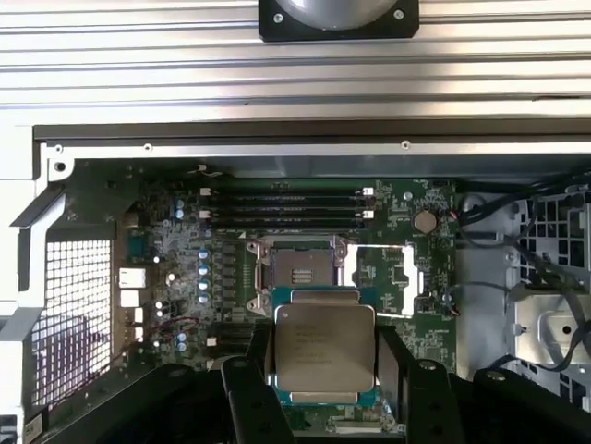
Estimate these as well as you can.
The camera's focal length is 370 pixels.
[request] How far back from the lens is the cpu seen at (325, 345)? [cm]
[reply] Estimated at 15.5 centimeters.
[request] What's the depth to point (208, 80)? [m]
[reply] 0.368 meters from the camera.
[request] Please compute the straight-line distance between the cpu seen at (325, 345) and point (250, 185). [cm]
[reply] Close to 21.4 centimeters.
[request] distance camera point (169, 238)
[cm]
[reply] 34.4 centimeters or so.
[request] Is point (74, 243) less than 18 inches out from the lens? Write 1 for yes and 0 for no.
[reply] 1
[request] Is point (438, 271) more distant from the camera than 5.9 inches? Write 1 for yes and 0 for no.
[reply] 1
